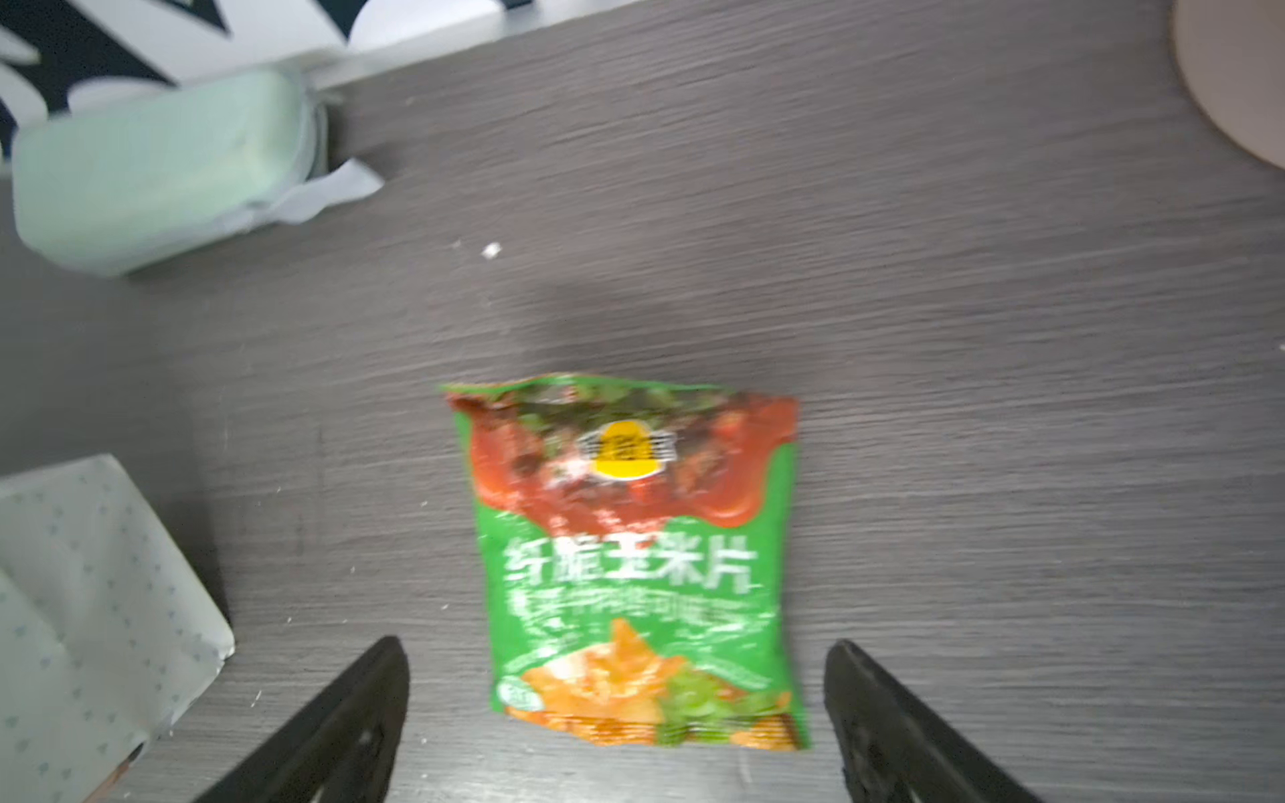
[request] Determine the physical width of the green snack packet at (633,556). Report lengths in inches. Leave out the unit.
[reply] 4.3
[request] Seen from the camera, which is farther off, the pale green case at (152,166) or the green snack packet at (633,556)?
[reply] pale green case
